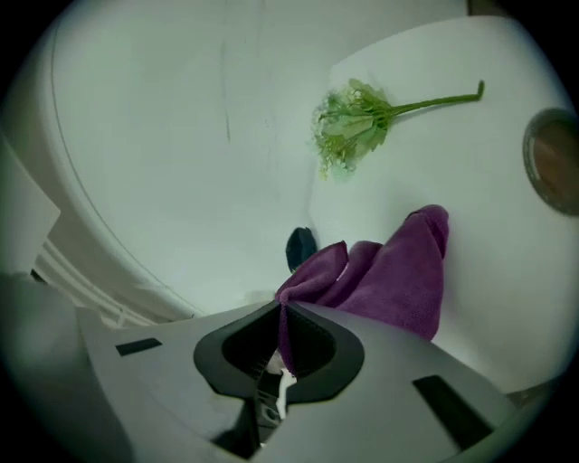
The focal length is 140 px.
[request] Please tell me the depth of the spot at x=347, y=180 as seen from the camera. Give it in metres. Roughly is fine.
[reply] 0.28
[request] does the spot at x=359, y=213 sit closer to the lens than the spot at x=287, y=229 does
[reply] Yes
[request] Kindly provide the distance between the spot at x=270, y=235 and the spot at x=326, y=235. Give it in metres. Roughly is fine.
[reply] 0.39
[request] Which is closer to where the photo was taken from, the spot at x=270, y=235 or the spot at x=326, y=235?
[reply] spot at x=326, y=235
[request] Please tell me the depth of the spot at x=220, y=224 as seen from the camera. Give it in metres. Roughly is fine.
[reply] 0.66
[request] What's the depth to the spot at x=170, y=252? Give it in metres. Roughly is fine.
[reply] 0.77
